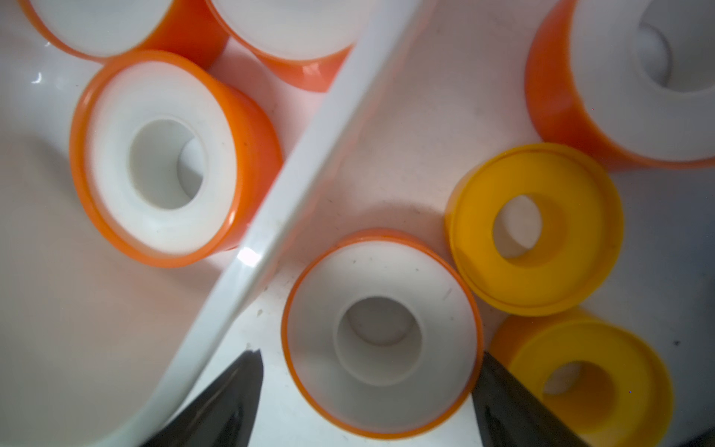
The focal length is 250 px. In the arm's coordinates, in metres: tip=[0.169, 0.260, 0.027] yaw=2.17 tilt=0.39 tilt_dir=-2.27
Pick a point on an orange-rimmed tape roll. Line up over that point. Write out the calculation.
Orange-rimmed tape roll: at (155, 109)
Going straight down, the gripper lands at: (361, 365)
Error right in the picture ~ -0.076 m
Error up in the picture ~ 0.089 m
Picture right, in the arm's axes = (cos(yaw), sin(yaw)) = (cos(2.17), sin(2.17)) = (-0.564, 0.826)
Picture up, in the arm's axes = (-sin(yaw), cos(yaw)) = (-0.826, -0.564)
Move = error right * picture right + error up * picture up = -0.076 * (-0.564, 0.826) + 0.089 * (-0.826, -0.564) = (-0.031, -0.113) m
Target = tip + move = (0.169, 0.260) + (-0.031, -0.113) = (0.138, 0.147) m
Length of the move = sqrt((-0.031)**2 + (-0.113)**2) = 0.117 m
Lined up before the move (within 0.02 m)? 0.117 >= 0.02, so no
